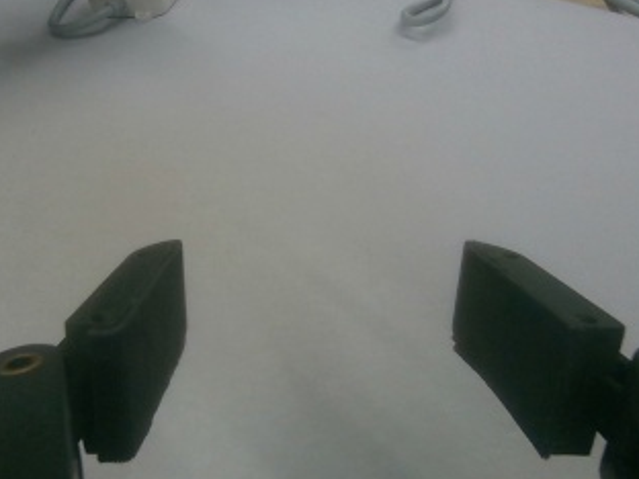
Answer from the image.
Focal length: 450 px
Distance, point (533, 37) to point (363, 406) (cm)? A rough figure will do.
29 centimetres
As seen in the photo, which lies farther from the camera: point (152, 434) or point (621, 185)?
point (621, 185)
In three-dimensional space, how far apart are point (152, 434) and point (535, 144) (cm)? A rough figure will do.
24 centimetres
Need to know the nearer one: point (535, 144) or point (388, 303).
point (388, 303)
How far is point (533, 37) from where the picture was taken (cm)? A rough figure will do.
33 centimetres
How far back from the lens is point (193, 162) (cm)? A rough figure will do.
25 centimetres
